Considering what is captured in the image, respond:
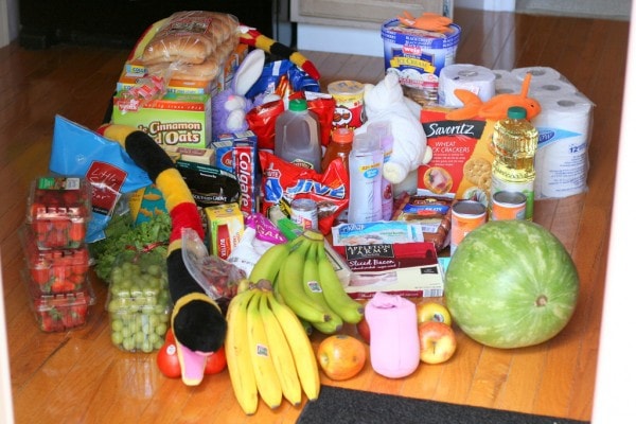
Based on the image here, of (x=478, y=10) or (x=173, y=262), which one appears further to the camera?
(x=478, y=10)

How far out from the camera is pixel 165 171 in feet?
8.64

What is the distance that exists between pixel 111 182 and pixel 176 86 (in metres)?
0.41

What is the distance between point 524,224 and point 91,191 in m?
1.05

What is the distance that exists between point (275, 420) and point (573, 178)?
1.35m

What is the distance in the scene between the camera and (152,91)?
9.63ft

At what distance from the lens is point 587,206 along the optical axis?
2.98 meters

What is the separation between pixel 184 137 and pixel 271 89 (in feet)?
1.48

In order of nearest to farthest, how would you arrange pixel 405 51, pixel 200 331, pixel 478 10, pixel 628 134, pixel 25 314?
pixel 628 134
pixel 200 331
pixel 25 314
pixel 405 51
pixel 478 10

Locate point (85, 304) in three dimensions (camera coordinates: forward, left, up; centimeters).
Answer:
(237, 53, -21)

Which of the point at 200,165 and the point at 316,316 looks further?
the point at 200,165

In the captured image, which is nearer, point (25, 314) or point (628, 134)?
point (628, 134)

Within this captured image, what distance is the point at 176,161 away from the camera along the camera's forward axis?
283 centimetres

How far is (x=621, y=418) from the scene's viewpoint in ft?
2.75

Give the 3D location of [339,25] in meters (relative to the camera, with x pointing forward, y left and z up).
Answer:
(4.19, -0.09, 0.75)

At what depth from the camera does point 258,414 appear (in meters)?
2.10

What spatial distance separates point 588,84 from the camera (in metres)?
3.92

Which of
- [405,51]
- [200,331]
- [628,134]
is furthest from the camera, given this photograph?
[405,51]

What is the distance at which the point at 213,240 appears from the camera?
2.64 metres

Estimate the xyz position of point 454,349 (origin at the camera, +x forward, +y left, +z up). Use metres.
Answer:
(2.25, -0.30, -0.30)

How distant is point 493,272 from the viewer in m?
2.18

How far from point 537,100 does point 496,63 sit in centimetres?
117

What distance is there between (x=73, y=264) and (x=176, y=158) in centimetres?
60
